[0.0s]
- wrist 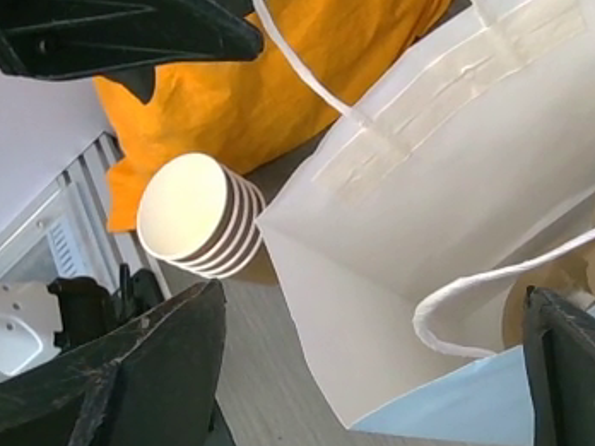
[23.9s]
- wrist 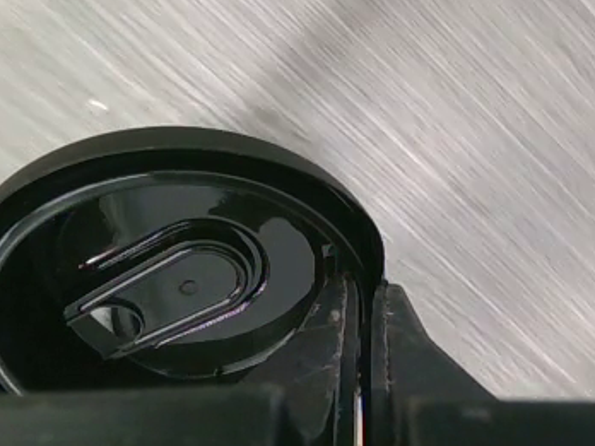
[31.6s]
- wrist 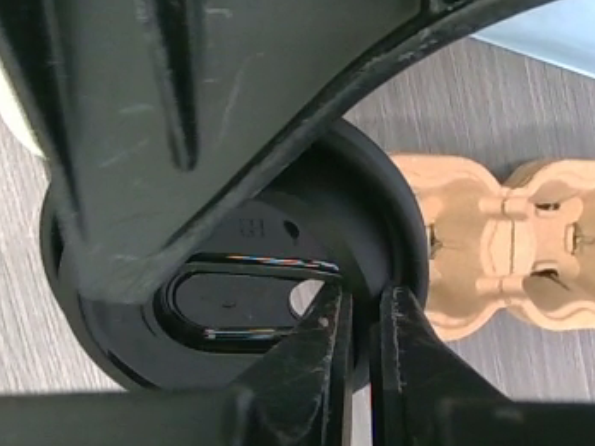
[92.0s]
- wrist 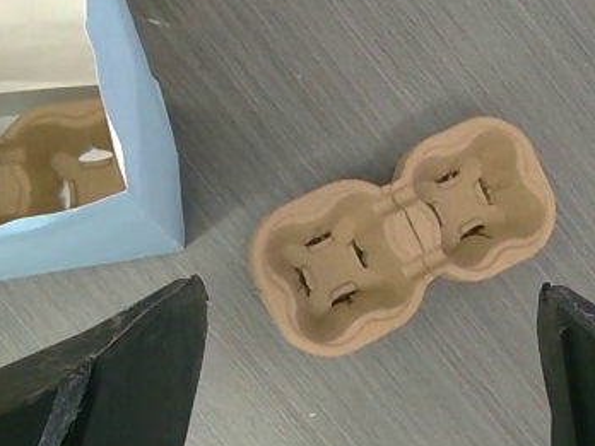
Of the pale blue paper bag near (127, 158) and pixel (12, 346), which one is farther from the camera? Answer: Pixel (12, 346)
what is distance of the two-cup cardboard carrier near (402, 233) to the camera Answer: 44.3 cm
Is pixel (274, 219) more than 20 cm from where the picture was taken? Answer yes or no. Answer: Yes
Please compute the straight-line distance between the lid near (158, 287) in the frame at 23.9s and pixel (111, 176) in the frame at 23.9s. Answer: 3.5 cm
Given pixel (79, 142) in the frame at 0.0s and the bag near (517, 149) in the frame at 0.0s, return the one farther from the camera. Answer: Pixel (79, 142) in the frame at 0.0s
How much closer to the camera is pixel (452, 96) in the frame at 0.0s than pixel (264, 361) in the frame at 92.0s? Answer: 16.1 cm
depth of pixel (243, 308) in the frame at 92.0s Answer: 49.3 cm
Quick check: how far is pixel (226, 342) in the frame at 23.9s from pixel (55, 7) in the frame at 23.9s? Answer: 20.9 cm
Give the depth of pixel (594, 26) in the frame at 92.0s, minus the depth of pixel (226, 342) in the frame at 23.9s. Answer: 37.9 cm
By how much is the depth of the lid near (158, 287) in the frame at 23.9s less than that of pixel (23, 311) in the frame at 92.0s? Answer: 32.4 cm
